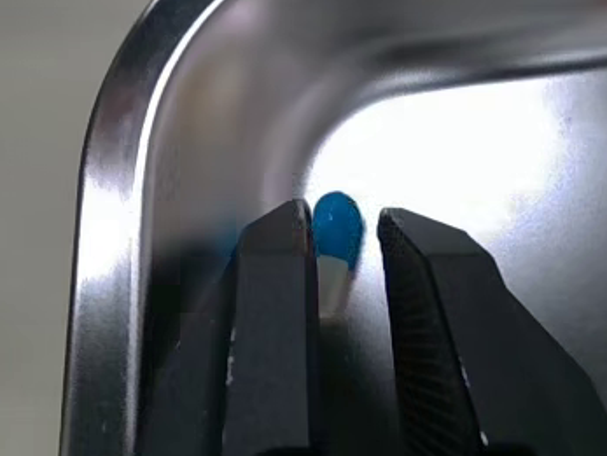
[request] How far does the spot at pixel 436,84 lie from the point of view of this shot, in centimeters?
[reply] around 11.8 cm
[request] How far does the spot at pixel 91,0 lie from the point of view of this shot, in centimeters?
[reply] around 14.7 cm
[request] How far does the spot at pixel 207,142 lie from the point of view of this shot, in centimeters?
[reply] around 10.8 cm
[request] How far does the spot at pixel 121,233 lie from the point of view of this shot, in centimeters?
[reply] around 9.8 cm
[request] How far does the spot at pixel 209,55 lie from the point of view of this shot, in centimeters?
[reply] around 10.5 cm
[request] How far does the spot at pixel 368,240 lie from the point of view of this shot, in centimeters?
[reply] around 11.5 cm
